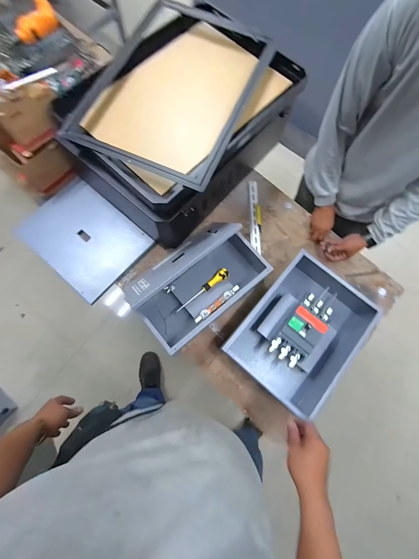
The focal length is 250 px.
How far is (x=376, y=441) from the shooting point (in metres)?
1.769

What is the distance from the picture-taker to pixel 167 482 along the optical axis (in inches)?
11.37

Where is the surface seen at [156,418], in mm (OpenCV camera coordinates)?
(-91, 238, 425)

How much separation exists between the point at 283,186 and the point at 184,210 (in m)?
1.527

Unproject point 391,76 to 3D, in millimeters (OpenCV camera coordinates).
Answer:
(393, -437, 534)

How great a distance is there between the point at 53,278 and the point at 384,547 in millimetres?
2625

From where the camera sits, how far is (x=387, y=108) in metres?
0.564

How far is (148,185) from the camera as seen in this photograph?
720 mm

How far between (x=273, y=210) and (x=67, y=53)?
3.730 ft

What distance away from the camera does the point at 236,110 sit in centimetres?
74.1

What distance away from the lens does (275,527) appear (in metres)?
0.633

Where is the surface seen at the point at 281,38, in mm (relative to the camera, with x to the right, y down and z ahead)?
(478, -1596, 1641)

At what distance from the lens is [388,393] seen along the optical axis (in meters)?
1.801

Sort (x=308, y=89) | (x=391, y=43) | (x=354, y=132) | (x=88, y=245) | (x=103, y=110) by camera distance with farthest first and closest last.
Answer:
1. (x=308, y=89)
2. (x=88, y=245)
3. (x=103, y=110)
4. (x=354, y=132)
5. (x=391, y=43)

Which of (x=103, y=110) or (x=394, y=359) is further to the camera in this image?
(x=394, y=359)

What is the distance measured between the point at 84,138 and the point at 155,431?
791mm

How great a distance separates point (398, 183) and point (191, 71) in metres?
0.701

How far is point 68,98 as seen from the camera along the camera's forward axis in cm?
74.8

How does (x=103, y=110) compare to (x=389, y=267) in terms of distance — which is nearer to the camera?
(x=103, y=110)

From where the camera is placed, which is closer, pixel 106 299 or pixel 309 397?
pixel 309 397

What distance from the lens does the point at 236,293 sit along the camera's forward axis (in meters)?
0.763

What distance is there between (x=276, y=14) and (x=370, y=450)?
2.985 meters

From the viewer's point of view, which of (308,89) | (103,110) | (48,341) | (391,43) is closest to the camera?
(391,43)
